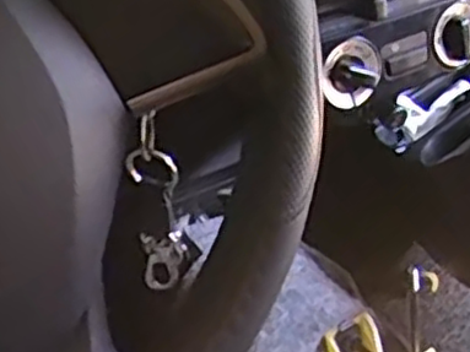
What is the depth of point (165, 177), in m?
0.52
